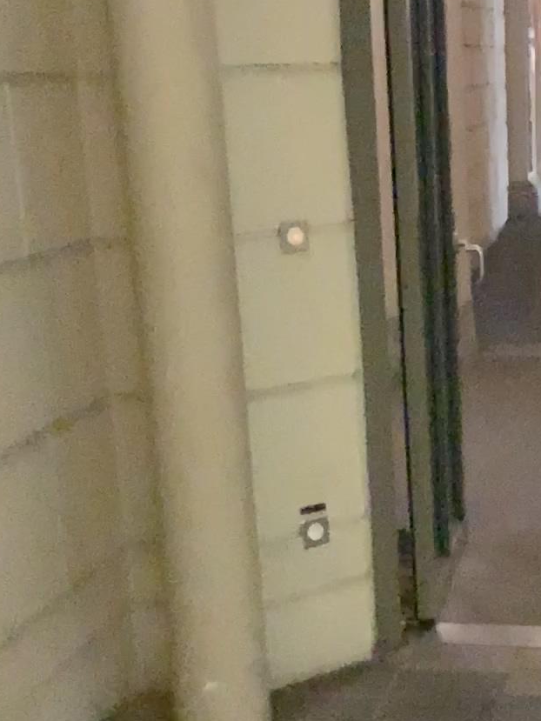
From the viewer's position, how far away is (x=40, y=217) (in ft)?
10.7

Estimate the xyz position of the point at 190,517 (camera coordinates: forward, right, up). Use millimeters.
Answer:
(3013, -171, -338)

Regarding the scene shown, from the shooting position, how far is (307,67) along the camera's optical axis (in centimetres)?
351

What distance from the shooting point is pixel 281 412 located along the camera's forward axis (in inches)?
140

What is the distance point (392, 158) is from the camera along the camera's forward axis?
383cm

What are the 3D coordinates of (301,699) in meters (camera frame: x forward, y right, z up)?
(3.64, 0.08, -0.89)

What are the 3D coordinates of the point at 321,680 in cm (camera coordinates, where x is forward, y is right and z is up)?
(374, 14, -87)

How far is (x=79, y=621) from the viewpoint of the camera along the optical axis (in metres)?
3.50

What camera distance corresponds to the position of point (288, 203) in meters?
3.52

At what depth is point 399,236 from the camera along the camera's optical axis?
385 centimetres

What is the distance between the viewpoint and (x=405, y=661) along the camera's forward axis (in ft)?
12.6

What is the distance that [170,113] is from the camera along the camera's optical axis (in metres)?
2.84
